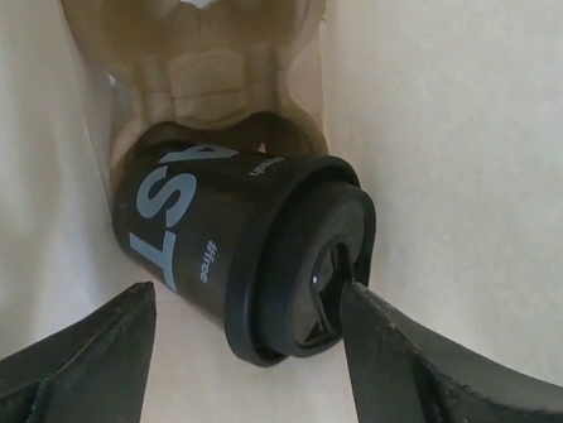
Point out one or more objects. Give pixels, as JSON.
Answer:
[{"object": "takeout coffee", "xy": [184, 235]}, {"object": "moulded pulp cup carrier", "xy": [203, 33]}]

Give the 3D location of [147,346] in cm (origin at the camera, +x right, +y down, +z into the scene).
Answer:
(-3.8, 3.8, 13.5)

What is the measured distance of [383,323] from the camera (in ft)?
0.349

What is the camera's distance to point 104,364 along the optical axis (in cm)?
9.6

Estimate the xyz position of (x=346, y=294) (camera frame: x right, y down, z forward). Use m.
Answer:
(0.018, 0.024, 0.142)

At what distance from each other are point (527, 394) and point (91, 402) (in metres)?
0.072

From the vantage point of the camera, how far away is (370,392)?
0.114 meters

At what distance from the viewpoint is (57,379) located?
2.91 inches

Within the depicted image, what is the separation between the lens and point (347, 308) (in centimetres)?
13.9

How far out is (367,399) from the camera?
11.5 cm

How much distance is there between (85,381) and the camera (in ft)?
0.279

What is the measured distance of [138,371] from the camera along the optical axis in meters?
0.124
